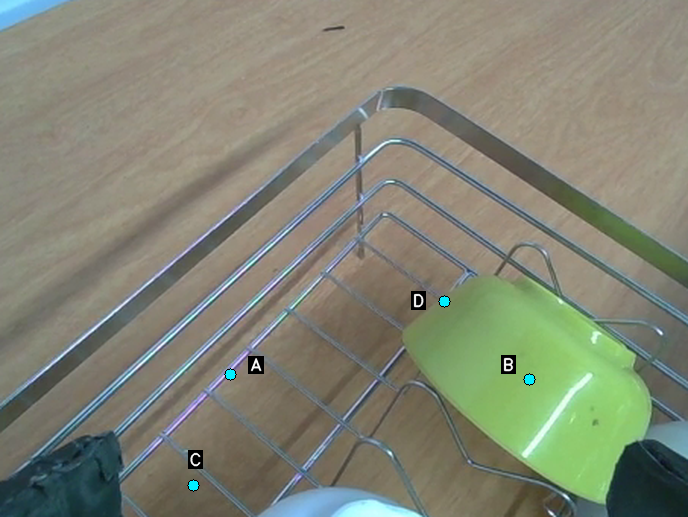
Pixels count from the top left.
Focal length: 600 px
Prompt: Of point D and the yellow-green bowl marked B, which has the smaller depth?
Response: the yellow-green bowl marked B

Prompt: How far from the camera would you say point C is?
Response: approx. 29.7 cm

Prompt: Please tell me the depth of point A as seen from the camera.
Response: approx. 32.8 cm

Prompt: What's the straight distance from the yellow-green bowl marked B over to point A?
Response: approx. 17.4 cm

